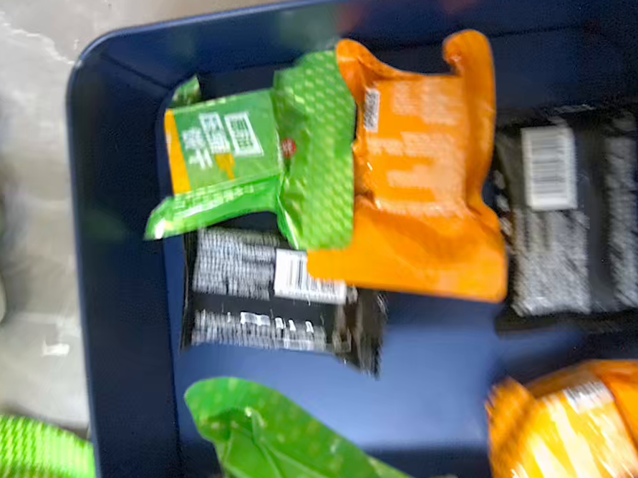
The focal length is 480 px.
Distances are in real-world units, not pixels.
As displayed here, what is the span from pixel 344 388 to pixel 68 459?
0.130 meters

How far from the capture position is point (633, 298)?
0.541ft

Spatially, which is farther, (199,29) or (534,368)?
(534,368)

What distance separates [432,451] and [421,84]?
0.132 metres

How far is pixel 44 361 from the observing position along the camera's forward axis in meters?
0.218

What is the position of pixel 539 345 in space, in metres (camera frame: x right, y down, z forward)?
(0.083, 0.038, 0.186)

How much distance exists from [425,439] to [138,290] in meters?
0.125

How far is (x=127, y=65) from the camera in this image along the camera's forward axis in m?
0.165

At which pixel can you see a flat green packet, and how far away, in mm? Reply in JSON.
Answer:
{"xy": [248, 153], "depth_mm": 173}

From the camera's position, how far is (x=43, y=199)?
0.213 meters

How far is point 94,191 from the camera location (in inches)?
6.24

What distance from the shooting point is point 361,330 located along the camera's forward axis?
18.4cm

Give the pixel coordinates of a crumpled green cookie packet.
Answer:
[307,458]

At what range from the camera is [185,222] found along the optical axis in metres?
0.180

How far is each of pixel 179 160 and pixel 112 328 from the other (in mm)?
60

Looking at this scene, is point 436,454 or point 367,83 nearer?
point 367,83

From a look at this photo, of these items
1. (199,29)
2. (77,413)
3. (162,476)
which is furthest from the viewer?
(77,413)

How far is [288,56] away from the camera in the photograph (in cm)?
18.3

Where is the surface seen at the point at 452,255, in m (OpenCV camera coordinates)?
(0.048, 0.005, 0.174)
